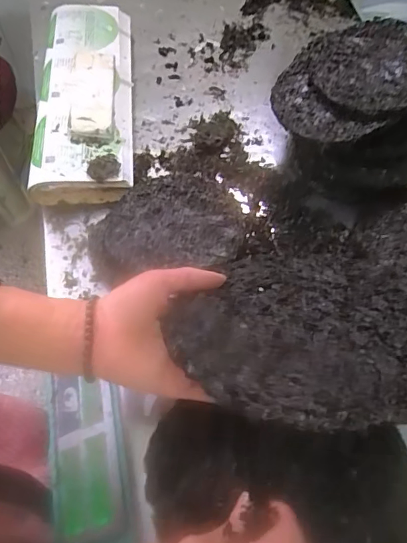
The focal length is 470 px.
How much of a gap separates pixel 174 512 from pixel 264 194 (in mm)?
528

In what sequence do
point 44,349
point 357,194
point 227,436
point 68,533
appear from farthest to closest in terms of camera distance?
point 357,194
point 68,533
point 227,436
point 44,349

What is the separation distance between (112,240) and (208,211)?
14.7cm

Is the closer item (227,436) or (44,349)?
(44,349)

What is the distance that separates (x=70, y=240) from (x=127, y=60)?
40.0cm

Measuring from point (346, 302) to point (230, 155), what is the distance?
1.684 feet

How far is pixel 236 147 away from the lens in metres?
0.803

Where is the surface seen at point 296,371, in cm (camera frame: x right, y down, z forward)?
(5.3, 5.7, 26.6)

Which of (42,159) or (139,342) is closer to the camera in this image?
(139,342)

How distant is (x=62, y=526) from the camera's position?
402 mm

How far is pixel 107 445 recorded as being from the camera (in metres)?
0.408

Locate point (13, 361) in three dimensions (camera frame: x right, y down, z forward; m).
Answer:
(-0.132, 0.062, 0.323)

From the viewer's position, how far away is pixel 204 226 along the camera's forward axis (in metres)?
0.677

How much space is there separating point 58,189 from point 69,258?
4.83 inches

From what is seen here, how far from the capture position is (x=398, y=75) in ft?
2.191

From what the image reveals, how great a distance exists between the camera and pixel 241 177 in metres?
0.775

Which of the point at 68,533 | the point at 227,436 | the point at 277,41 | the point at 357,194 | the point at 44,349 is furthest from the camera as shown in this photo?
the point at 277,41

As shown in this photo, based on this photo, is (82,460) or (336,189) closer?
(82,460)

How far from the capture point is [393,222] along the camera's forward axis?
0.615m

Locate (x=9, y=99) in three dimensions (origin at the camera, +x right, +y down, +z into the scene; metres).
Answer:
(-0.542, -0.480, 1.304)

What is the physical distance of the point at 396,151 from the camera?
0.679 metres

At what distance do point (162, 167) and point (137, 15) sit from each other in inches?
17.58

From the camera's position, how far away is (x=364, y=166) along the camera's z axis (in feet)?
2.263
